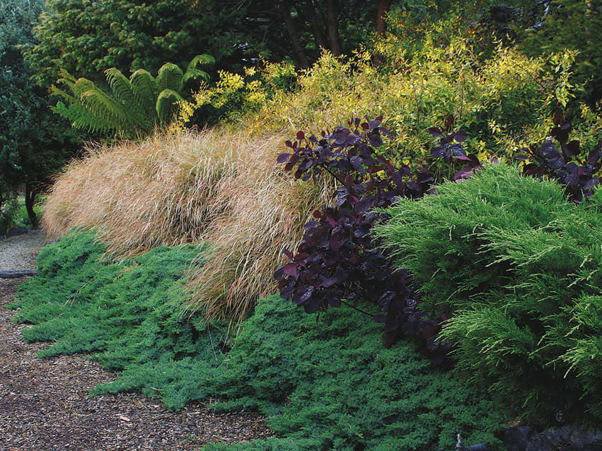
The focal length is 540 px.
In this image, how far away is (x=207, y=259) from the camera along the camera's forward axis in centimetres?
445

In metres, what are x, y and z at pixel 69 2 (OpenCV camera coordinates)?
(-4.37, -4.23, 10.18)

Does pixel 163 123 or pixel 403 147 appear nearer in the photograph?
pixel 403 147

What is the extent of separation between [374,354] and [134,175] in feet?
14.6

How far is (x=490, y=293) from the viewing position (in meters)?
2.27

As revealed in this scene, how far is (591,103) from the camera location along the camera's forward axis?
14.8ft

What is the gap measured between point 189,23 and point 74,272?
5.53 metres

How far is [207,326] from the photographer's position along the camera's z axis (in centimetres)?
399

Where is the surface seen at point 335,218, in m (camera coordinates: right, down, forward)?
(0.22, -0.04, 3.35)

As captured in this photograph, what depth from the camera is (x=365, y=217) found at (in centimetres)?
321

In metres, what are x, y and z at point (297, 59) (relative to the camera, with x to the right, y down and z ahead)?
(-0.07, -3.31, 10.70)

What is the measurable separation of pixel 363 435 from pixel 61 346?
2.77 meters

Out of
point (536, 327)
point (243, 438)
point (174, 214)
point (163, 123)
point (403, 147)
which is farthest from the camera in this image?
point (163, 123)

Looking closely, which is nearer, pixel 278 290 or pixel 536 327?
pixel 536 327

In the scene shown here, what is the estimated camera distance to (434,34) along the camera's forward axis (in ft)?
28.8

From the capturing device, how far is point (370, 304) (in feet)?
11.3

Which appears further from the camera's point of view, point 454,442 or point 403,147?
point 403,147

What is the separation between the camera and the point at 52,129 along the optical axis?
1071 centimetres

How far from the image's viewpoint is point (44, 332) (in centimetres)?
467

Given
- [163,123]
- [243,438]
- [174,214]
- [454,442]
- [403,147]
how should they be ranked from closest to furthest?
[454,442], [243,438], [403,147], [174,214], [163,123]

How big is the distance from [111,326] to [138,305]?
322mm

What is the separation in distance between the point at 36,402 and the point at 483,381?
8.95ft

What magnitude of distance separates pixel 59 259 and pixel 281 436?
14.1 feet
